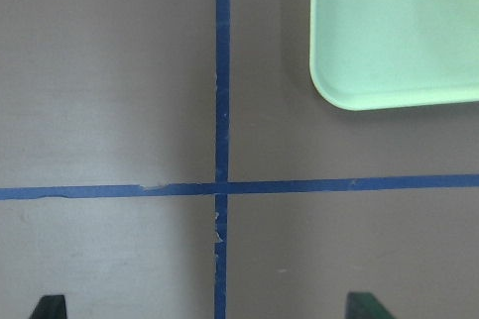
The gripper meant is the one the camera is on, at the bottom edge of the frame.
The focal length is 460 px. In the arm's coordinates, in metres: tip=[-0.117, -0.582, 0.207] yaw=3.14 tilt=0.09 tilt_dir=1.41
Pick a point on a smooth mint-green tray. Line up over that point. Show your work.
Smooth mint-green tray: at (396, 19)
Going straight down, the gripper lands at: (196, 163)
Gap right in the picture ~ 0.136 m
Gap up in the picture ~ 0.100 m
Picture right, in the arm's axes = (cos(yaw), sin(yaw)) = (cos(3.14), sin(3.14)) = (-1.000, 0.002)
Picture up, in the arm's axes = (-sin(yaw), cos(yaw)) = (-0.002, -1.000)
Move = gap right * picture right + gap up * picture up = 0.136 * (-1.000, 0.002) + 0.100 * (-0.002, -1.000) = (-0.136, -0.100) m
New position = tip + move = (-0.117, -0.582) + (-0.136, -0.100) = (-0.253, -0.682) m
Distance to move = sqrt((-0.136)**2 + (-0.100)**2) = 0.169 m
Lined up to begin with (within 0.02 m)? 0.169 >= 0.02, so no
